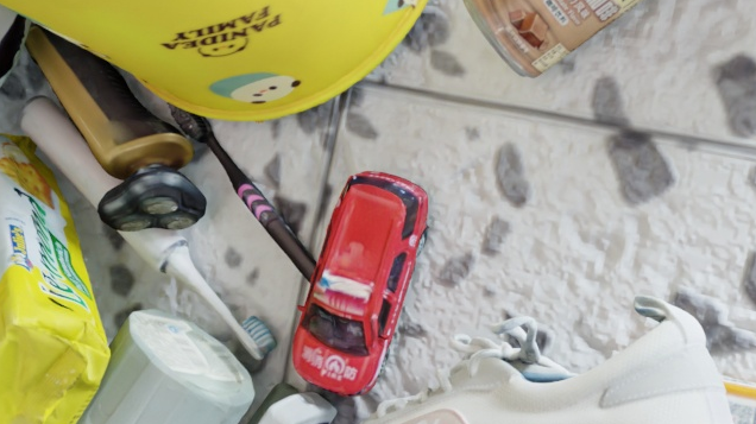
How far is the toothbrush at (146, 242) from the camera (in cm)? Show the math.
Opposite edges: (26, 106), (266, 355)
True span across the view ≈ 20.6 cm
Span in pixels = sqrt((266 - 26)^2 + (355 - 106)^2) = 346 px
Focal length ≈ 1090 px
Depth = focal length * true span / span in pixels = 1090 * 20.6 / 346 = 64.9 cm
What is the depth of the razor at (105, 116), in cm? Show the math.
Opposite edges: (44, 28), (132, 231)
True span across the view ≈ 13.0 cm
Span in pixels = sqrt((132 - 44)^2 + (231 - 28)^2) = 221 px
Depth = focal length * true span / span in pixels = 1090 * 13.0 / 221 = 64.1 cm
